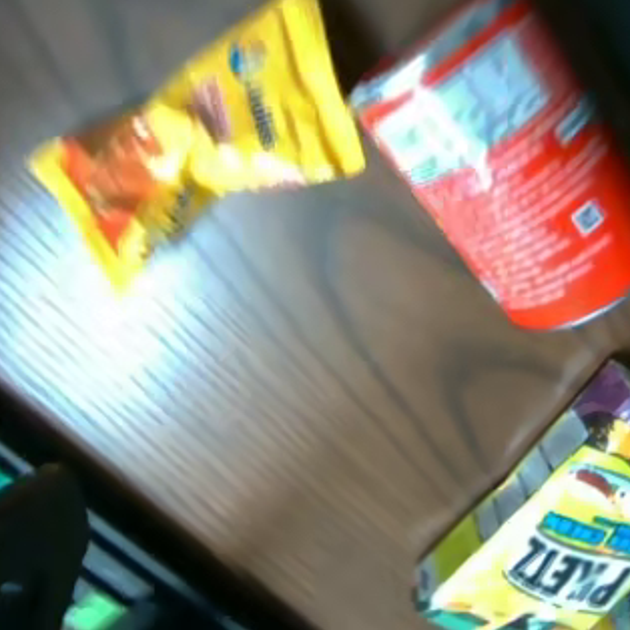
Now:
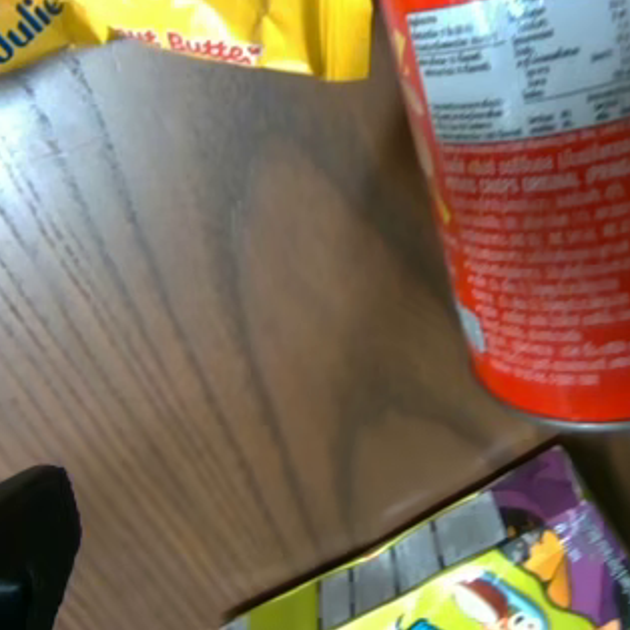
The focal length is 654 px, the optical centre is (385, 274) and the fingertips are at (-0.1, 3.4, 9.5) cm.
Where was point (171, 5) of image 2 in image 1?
[252, 167]
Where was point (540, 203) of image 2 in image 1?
[481, 201]
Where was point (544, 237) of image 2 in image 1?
[492, 219]
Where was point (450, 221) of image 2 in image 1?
[447, 229]
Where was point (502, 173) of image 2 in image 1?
[454, 192]
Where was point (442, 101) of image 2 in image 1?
[410, 165]
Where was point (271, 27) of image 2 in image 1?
[307, 159]
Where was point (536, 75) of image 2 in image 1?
[446, 134]
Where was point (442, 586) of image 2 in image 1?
[555, 484]
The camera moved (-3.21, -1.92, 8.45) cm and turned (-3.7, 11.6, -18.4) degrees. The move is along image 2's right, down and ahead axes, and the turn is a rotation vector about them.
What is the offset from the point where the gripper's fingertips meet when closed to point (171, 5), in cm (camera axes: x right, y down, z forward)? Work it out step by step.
In image 1: (252, 167)
Lens distortion: small
With the camera's turn undone = (252, 167) rotated by (3.7, -11.6, 18.4) degrees = (157, 54)
Shift in y = 54 - 5 = 49 px
Pixels from centre = 54 - 274 = -220 px
Depth = (focal length * move down - pixels from centre * move ahead) / shift = (654 * (-1.92) - (-220) * 8.45) / 49 = (-1255.68 - (-1859)) / 49 = 603.32 / 49 = 12.3 cm
Right of the camera = (x - centre x) * depth / focal length = (171 - 385) * 12.3 / 654 = -4.0 cm
Down from the camera = (y - centre y) * depth / focal length = (5 - 274) * 12.3 / 654 = -5.1 cm
From the fingertips = (right, down, depth) - fingertips = (-4.0, -5.1, 12.3) - (-0.1, 3.4, 9.5) = (-3.9, -8.5, 2.8) cm
Between the fingers? no
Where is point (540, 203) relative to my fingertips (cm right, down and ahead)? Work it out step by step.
In image 1: (481, 201)
Lens distortion: small
With the camera's turn undone = (481, 201) rotated by (3.7, -11.6, 18.4) degrees = (375, 173)
Shift in x = 375 - 540 = -165 px
Pixels from centre = 375 - 385 = -10 px
Depth = (focal length * move right - pixels from centre * move ahead) / shift = (654 * (-3.21) - (-10) * 8.45) / (-165) = (-2099.34 - (-84.5)) / (-165) = -2014.84 / (-165) = 12.2 cm
Right of the camera = (x - centre x) * depth / focal length = (540 - 385) * 12.2 / 654 = 2.9 cm
Down from the camera = (y - centre y) * depth / focal length = (203 - 274) * 12.2 / 654 = -1.3 cm
From the fingertips = (right, down, depth) - fingertips = (2.9, -1.3, 12.2) - (-0.1, 3.4, 9.5) = (3.0, -4.7, 2.7) cm
Between the fingers? no
